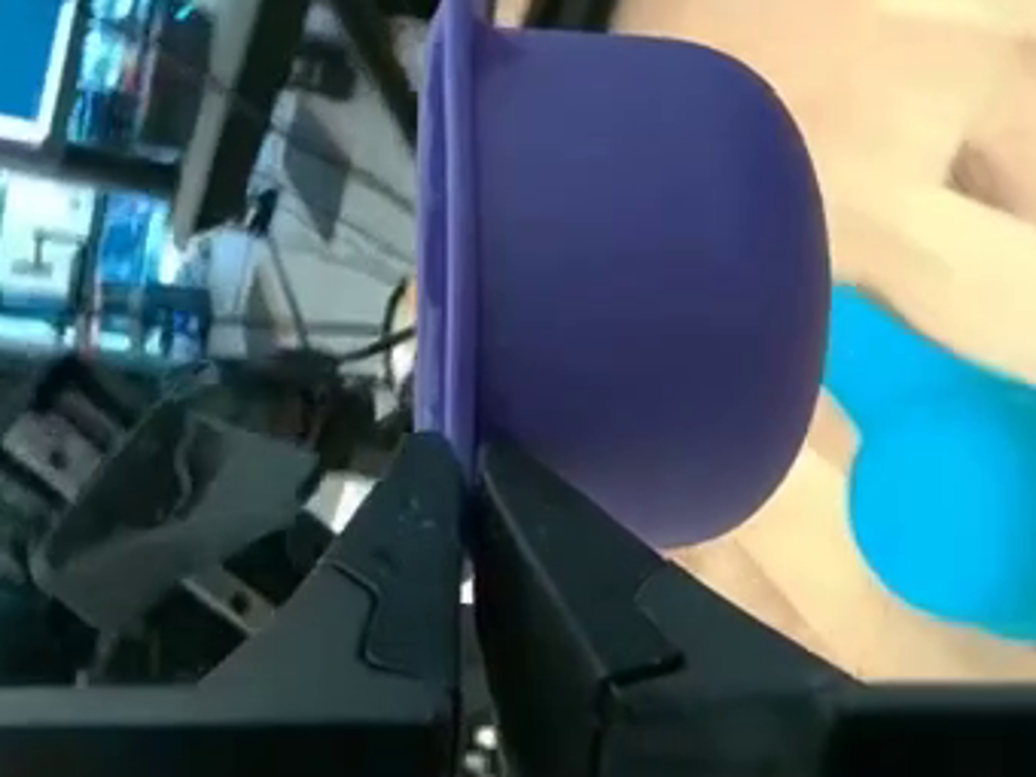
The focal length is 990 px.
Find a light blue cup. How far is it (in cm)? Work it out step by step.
Position in the image: (979, 498)
Endpoints: (911, 603), (1024, 380)
Apparent size = sqrt((1024 - 911)^2 + (603 - 380)^2) = 250 px
Real size ≈ 6.4 cm
Distance = focal length * real size / apparent size = 990 * 6.4 / 250 = 25.3 cm
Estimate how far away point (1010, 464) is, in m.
0.230
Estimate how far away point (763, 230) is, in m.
0.115
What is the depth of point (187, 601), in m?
0.247
